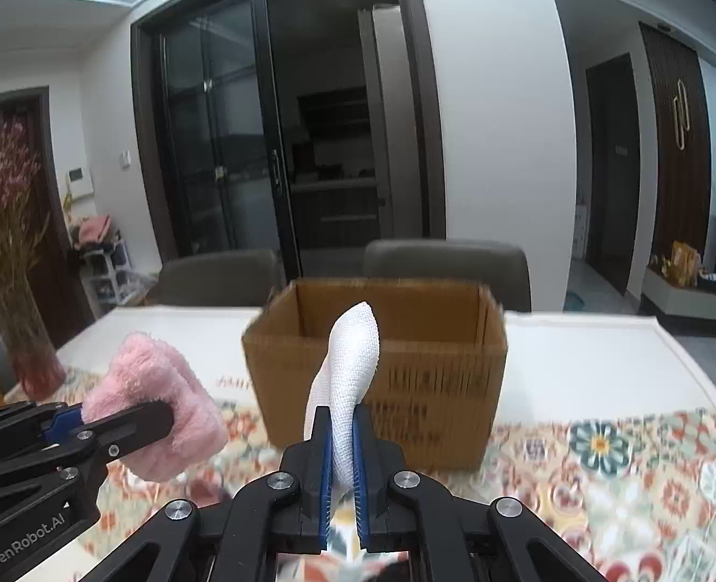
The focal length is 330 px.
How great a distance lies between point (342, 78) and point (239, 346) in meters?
3.300

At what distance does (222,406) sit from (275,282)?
36.8 cm

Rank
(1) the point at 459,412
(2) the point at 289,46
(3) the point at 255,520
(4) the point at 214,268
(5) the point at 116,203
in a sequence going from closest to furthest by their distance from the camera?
(3) the point at 255,520 → (1) the point at 459,412 → (4) the point at 214,268 → (5) the point at 116,203 → (2) the point at 289,46

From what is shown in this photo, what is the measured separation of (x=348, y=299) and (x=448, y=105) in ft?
3.730

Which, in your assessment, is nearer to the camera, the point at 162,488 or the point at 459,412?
the point at 459,412

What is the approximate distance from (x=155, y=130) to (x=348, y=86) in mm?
2148

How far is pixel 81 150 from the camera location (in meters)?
1.477

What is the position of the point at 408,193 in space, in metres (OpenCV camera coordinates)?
(0.241, -0.469, 1.535)

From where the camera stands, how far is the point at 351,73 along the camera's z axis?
289.5 centimetres

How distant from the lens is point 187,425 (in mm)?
124

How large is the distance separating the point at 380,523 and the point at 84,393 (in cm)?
65.6

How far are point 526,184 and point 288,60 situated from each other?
299.0 cm

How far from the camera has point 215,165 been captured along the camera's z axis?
5.114 feet

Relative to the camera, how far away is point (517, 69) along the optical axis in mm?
1018

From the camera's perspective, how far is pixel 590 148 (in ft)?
8.527

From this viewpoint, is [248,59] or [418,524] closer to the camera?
[418,524]

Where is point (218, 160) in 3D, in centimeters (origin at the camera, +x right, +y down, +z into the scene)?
(-71.7, -70.2, 154.8)

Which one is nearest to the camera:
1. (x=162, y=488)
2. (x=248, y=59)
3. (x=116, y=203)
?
(x=162, y=488)

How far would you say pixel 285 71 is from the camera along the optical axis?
2.970m

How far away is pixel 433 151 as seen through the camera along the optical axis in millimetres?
1248

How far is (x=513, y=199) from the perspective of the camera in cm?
125.2

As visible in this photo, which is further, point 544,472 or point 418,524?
point 544,472

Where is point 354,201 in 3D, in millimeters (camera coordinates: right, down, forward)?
(-32, -920, 3334)
